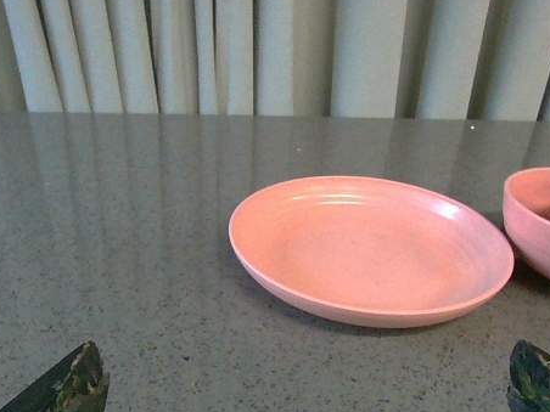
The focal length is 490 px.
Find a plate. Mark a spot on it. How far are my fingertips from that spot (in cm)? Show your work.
Where the fingertips would meet: at (296, 348), depth ~ 10.2 cm
Plate: at (358, 250), depth ~ 36.0 cm
Ahead = object depth - fingertip depth = 36.0 - 10.2 = 25.8 cm
Right of the fingertips ~ 6.8 cm
Down from the fingertips ~ -1.8 cm
Straight-line distance = sqrt(ahead**2 + right**2 + down**2) = sqrt(25.8**2 + 6.8**2 + (-1.8)**2) = 26.7 cm
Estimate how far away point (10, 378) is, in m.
0.246
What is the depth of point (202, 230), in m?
0.396
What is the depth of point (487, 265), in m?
0.323
